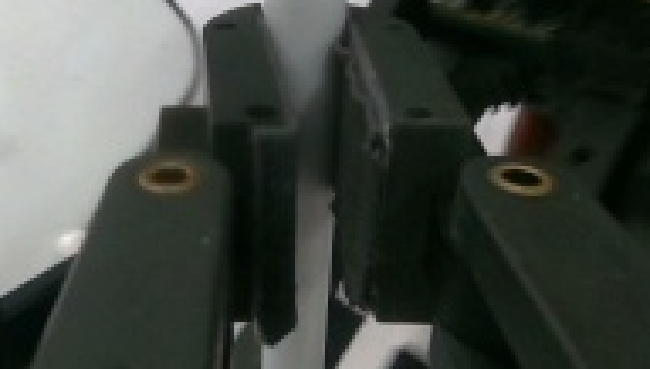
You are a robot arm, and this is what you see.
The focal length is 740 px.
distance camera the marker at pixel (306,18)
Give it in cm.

I'd say 10.6 cm.

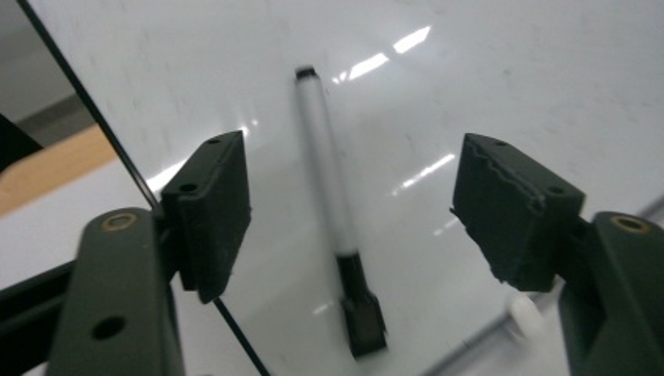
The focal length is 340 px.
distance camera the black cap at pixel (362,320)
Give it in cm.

I'd say 14.6 cm.

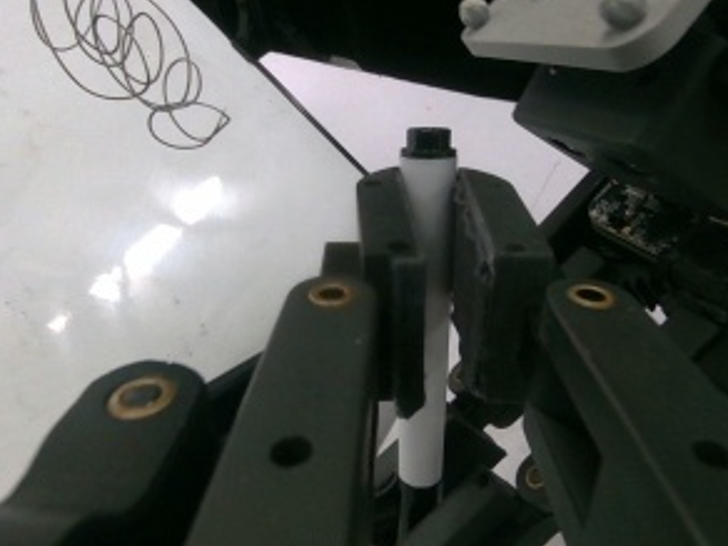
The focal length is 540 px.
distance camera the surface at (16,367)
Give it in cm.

I'd say 17.6 cm.

